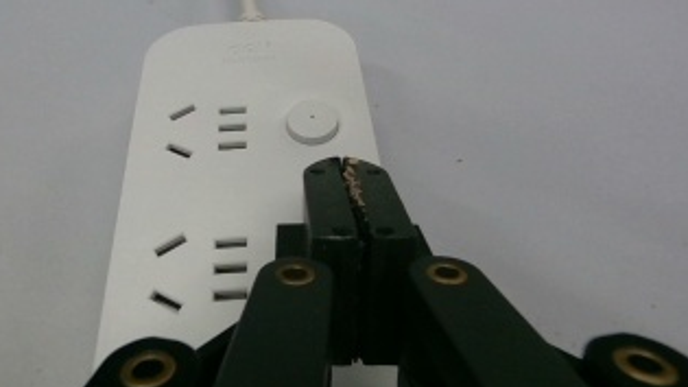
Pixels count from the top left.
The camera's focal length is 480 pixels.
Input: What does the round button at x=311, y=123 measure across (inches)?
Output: About 0.5 in across.
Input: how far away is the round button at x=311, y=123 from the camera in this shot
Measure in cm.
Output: Roughly 12.7 cm from the viewpoint.
